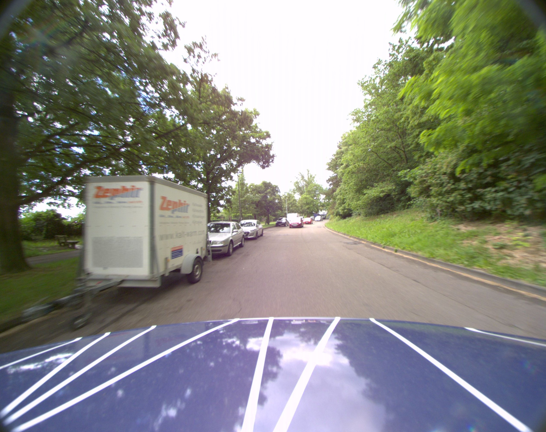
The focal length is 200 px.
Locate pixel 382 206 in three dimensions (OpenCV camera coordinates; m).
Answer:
(10.93, -0.94, 19.79)

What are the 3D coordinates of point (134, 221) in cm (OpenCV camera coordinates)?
(-250, 10, 351)

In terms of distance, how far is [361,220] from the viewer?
68.0 feet

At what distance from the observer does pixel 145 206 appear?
138 inches

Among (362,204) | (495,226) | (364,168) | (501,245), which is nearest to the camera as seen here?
(501,245)

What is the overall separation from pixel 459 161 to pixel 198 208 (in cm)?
929

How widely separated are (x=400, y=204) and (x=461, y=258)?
1344cm

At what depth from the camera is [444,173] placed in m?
7.52

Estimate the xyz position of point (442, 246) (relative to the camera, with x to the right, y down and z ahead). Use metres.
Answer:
(5.57, 1.01, 6.47)

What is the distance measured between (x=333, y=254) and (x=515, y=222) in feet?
18.9

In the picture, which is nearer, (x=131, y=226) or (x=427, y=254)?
(x=131, y=226)

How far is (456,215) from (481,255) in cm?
418

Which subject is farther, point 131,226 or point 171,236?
point 171,236

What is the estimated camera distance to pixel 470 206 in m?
7.11

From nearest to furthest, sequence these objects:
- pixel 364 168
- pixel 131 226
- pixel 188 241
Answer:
pixel 131 226
pixel 188 241
pixel 364 168

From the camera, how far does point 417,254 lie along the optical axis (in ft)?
22.6

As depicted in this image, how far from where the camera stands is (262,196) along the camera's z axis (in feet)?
98.8

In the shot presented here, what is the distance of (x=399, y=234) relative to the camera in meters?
10.3

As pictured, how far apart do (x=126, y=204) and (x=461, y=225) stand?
36.8 feet

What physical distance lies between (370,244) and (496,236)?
182 inches

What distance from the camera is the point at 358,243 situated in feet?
38.4

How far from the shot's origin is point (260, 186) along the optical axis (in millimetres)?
29964

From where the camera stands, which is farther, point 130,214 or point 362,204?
point 362,204
